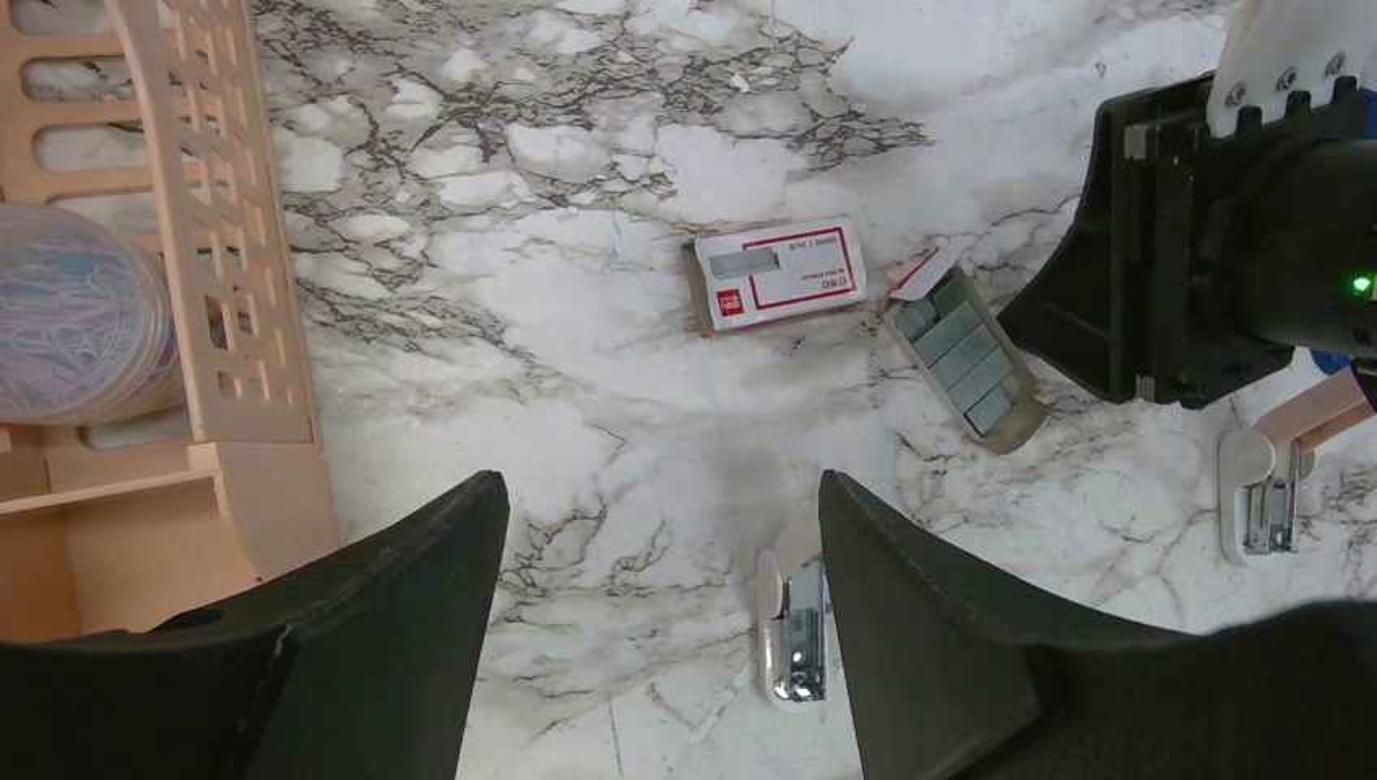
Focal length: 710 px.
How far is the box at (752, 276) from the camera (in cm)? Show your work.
Actual span ~ 7.0 cm
Opposite edges: (692, 288), (861, 255)
Span in the image = sqrt((861 - 692)**2 + (288 - 255)**2) = 172 px
Depth = focal length * actual span / span in the image = 710 * 7.0 / 172 = 28.9 cm
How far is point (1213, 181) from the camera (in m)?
0.19
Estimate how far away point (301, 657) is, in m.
0.07
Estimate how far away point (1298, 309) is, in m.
0.19
